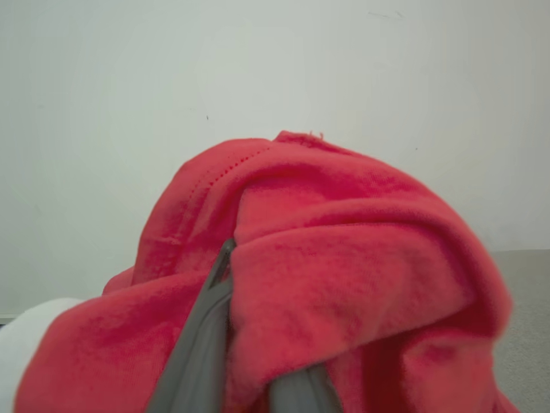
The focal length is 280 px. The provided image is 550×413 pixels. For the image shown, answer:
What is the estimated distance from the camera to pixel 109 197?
0.656m

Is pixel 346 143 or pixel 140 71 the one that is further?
pixel 346 143

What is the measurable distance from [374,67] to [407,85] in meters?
0.098

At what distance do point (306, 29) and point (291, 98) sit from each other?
0.145 meters

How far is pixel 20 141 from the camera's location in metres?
0.581

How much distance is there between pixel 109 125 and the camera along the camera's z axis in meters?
0.616

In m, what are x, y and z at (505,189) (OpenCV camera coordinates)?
(0.685, -0.050, 0.876)

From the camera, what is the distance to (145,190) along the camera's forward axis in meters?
0.671

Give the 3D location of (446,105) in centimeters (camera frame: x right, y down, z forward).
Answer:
(43.4, -25.7, 76.3)

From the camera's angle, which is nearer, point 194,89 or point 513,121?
point 194,89

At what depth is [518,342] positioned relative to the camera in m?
0.311

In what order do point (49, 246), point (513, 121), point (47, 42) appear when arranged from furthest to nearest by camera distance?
point (513, 121)
point (49, 246)
point (47, 42)

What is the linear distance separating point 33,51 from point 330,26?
63.6cm

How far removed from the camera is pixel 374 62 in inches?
27.44

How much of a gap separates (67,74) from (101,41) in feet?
0.334

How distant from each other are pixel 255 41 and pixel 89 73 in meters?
0.364

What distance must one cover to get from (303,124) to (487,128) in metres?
0.515

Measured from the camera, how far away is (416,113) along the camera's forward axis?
2.476 feet

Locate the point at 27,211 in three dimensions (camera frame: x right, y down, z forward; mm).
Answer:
(-602, 9, 620)

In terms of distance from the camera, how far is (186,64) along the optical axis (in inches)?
24.39

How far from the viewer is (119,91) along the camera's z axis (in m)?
0.604

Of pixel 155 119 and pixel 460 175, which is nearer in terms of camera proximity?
pixel 155 119

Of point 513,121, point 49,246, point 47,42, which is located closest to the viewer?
point 47,42
